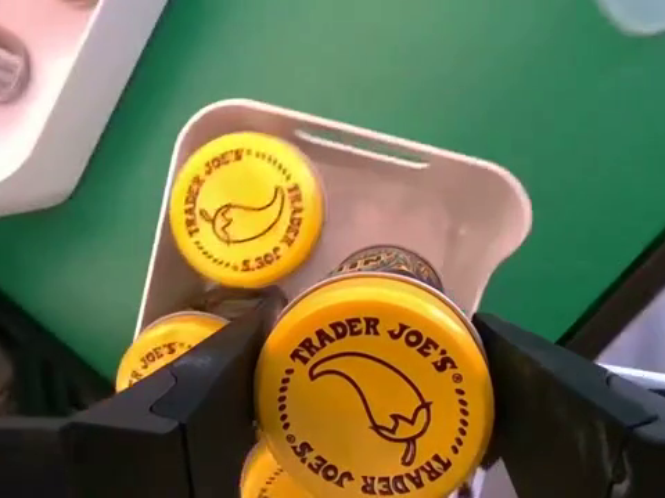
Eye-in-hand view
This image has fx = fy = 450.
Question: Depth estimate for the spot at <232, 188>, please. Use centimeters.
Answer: 13.5 cm

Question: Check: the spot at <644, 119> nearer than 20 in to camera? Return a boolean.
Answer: true

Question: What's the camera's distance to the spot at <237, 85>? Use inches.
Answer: 9.5 in

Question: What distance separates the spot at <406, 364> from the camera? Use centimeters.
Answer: 7.9 cm

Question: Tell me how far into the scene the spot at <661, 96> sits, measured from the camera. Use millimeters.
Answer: 246 mm

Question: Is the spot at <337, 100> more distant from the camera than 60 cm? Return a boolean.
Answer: false

